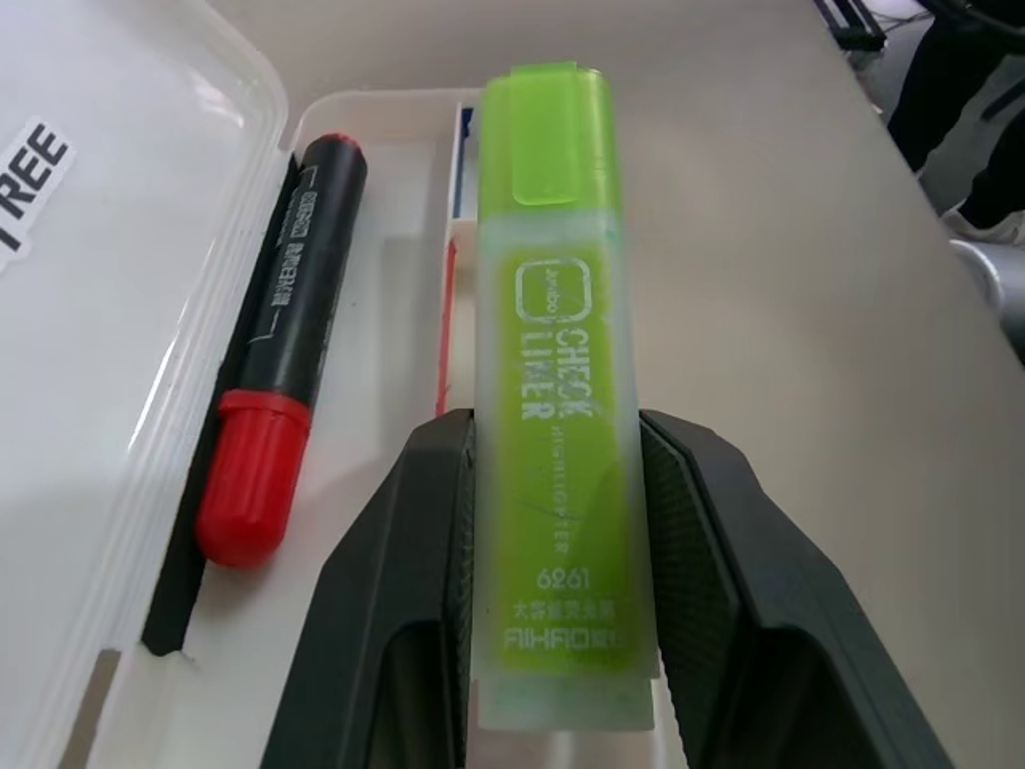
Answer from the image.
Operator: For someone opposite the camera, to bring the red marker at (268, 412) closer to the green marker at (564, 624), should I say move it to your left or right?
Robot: left
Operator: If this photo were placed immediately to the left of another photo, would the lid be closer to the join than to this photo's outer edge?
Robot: no
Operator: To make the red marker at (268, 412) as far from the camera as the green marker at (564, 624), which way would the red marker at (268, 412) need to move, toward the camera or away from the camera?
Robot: toward the camera
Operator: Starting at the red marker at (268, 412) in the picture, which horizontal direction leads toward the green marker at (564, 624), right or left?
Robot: right
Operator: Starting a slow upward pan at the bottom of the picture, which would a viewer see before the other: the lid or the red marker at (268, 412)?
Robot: the red marker
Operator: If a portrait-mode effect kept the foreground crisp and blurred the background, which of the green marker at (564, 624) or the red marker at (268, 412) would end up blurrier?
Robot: the red marker
